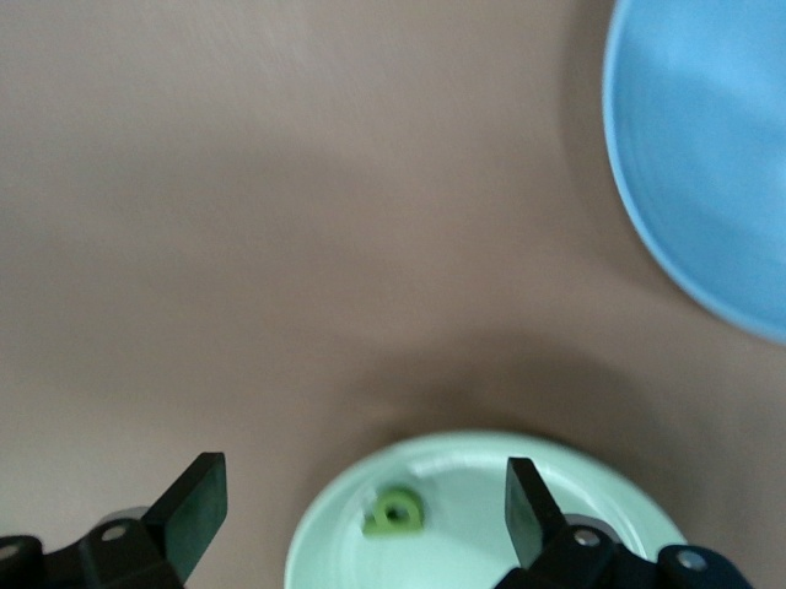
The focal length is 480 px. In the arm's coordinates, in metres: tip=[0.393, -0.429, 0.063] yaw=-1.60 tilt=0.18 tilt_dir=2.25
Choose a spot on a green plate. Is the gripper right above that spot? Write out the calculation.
Green plate: pixel (462, 551)
Going straight down, the gripper lands at: (395, 396)
Gap right in the picture ≈ 0.032 m
Gap up in the picture ≈ -0.082 m
Picture right, in the arm's axes = (cos(yaw), sin(yaw)) = (cos(-1.60), sin(-1.60)) = (-0.029, -1.000)
Picture up, in the arm's axes = (-sin(yaw), cos(yaw)) = (1.000, -0.029)
Move = gap right × picture right + gap up × picture up = 0.032 × (-0.029, -1.000) + (-0.082) × (1.000, -0.029) = (-0.083, -0.030) m
Target = tip + move = (0.393, -0.429) + (-0.083, -0.030) = (0.310, -0.459) m
Length of the move = √((-0.083)² + (-0.030)²) = 0.088 m
Lined up (within 0.02 m)? 0.088 ≥ 0.02, so no
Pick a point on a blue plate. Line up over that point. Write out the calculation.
Blue plate: pixel (694, 70)
Going straight down, the gripper lands at: (395, 396)
Gap right in the picture ≈ 0.120 m
Gap up in the picture ≈ 0.141 m
Picture right, in the arm's axes = (cos(yaw), sin(yaw)) = (cos(-1.60), sin(-1.60)) = (-0.029, -1.000)
Picture up, in the arm's axes = (-sin(yaw), cos(yaw)) = (1.000, -0.029)
Move = gap right × picture right + gap up × picture up = 0.120 × (-0.029, -1.000) + 0.141 × (1.000, -0.029) = (0.138, -0.124) m
Target = tip + move = (0.393, -0.429) + (0.138, -0.124) = (0.531, -0.553) m
Length of the move = √(0.138² + (-0.124)²) = 0.186 m
Lined up to begin with (within 0.02 m)? 0.186 ≥ 0.02, so no
